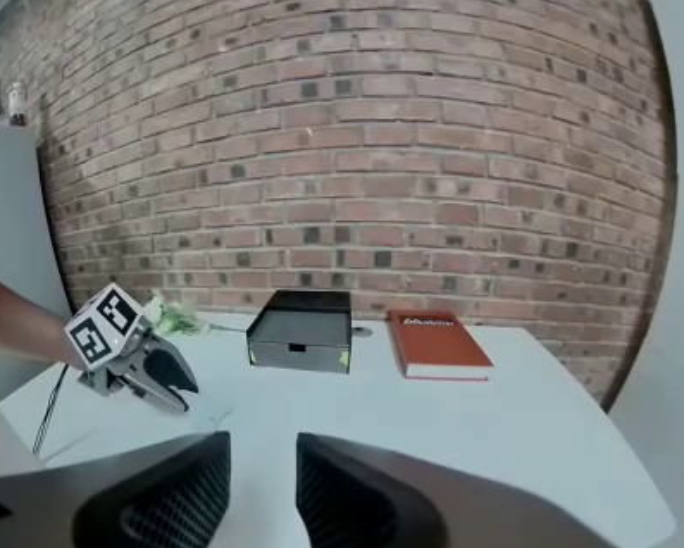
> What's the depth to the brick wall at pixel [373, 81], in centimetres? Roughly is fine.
57 cm
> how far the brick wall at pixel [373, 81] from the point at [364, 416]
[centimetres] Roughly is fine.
70 cm
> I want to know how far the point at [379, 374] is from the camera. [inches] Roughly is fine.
19 in
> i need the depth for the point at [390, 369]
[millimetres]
504 mm
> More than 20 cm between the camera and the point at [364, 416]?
yes
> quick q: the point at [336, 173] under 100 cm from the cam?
yes
